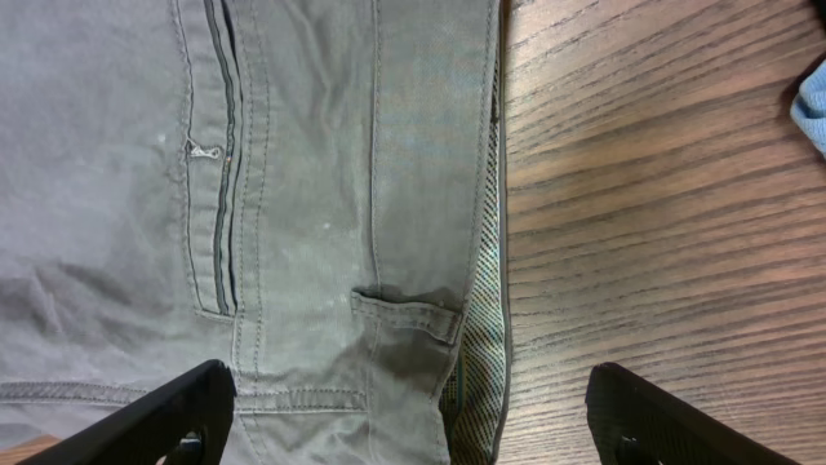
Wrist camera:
Prompt: What advance is still needed to bring the fingertips level with the light-blue cloth seen at (804, 116)?
Response: around 53 millimeters

Prompt: how to center the jaws on the light-blue cloth seen at (804, 116)? left or right, up or down, how much
Response: 115 millimeters right, 51 millimeters up

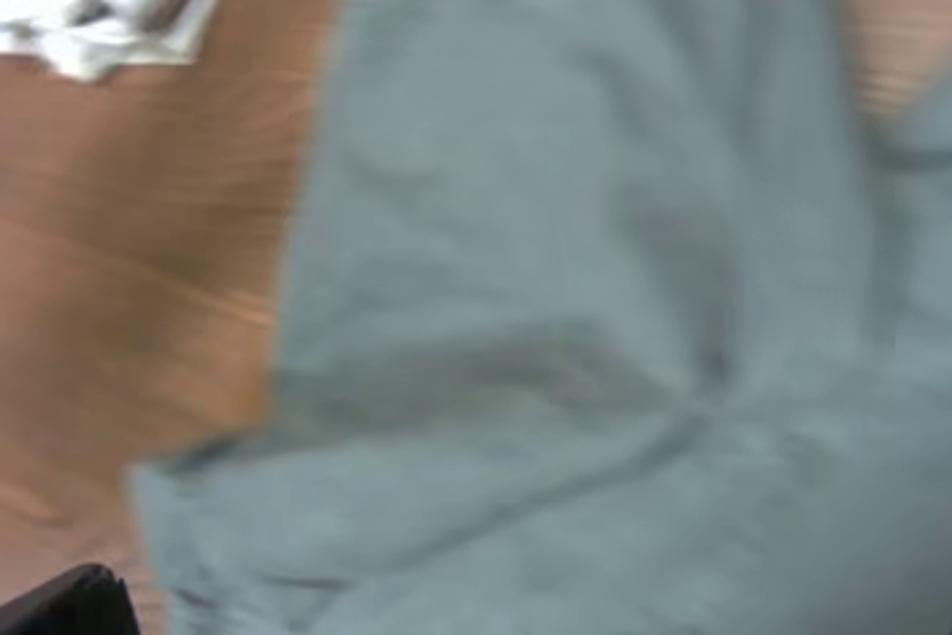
Prompt: What advance is still needed to bring the fingertips level with the grey shorts seen at (739, 368)?
Response: around 238 millimeters

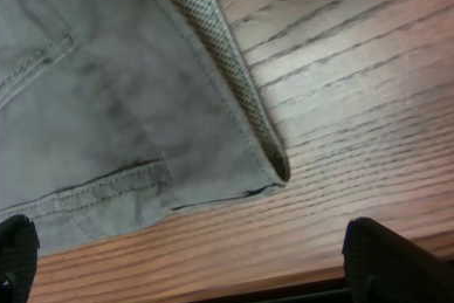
Prompt: What advance is still needed to bring the fingertips level with the grey shorts seen at (38, 94)?
Response: around 67 millimeters

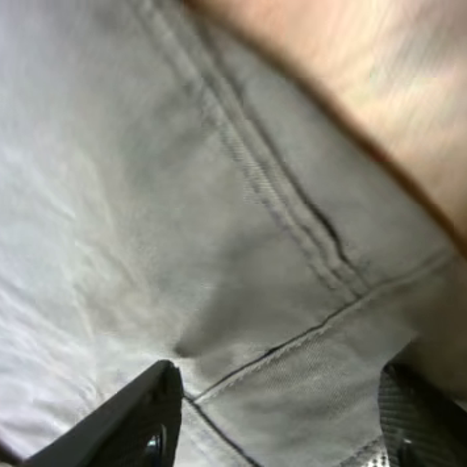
Prompt: What advance is still needed to bring the fingertips level with the grey shorts seen at (134, 215)?
Response: around 32 millimeters

